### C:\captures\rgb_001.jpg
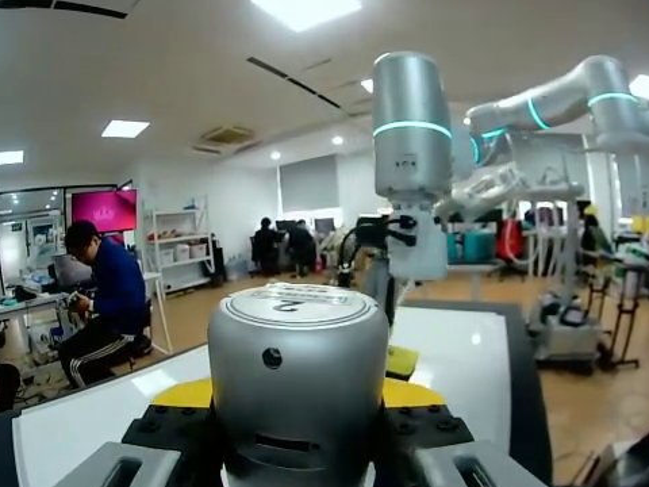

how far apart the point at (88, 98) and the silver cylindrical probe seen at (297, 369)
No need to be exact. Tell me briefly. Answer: Best guess: 3.6 m.
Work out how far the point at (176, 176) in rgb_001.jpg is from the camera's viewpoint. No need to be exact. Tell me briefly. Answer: Somewhere near 4.7 m.
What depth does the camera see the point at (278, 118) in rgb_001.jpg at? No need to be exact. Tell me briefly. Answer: That's 3.9 m.
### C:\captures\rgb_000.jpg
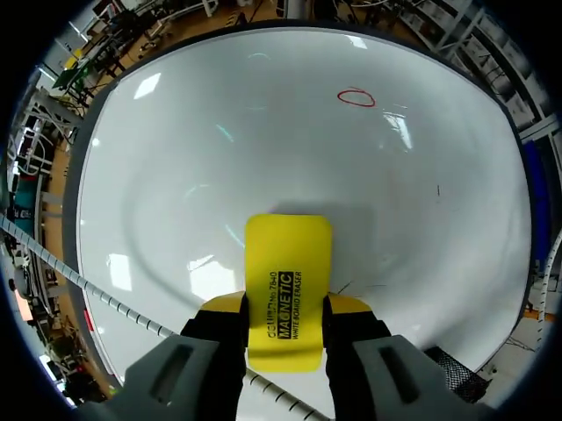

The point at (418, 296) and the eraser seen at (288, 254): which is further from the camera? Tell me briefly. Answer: I'd go with the point at (418, 296).
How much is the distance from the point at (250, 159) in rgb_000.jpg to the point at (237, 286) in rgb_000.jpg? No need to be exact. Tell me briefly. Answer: Somewhere around 0.1 m.
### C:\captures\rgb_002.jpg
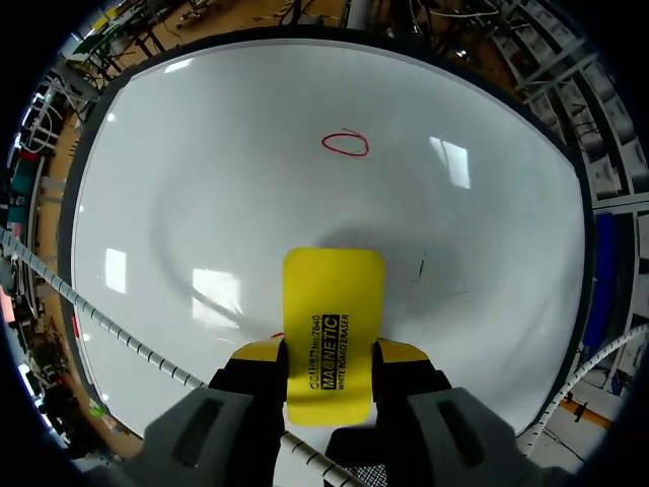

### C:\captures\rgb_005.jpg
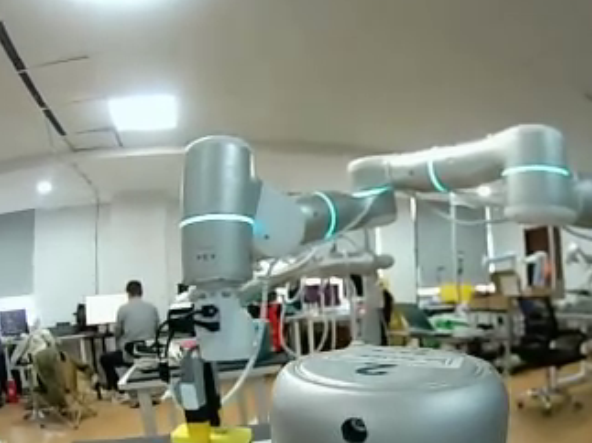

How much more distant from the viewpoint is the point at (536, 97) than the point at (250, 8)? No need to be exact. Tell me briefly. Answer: That's about 0.7 m.
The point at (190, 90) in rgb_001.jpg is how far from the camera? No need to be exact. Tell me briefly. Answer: Somewhere near 2.6 m.
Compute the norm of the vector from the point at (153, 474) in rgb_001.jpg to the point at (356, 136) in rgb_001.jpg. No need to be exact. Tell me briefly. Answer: It comes to 5.2 m.
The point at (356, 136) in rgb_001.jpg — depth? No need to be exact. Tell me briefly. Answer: Roughly 4.8 m from the viewpoint.
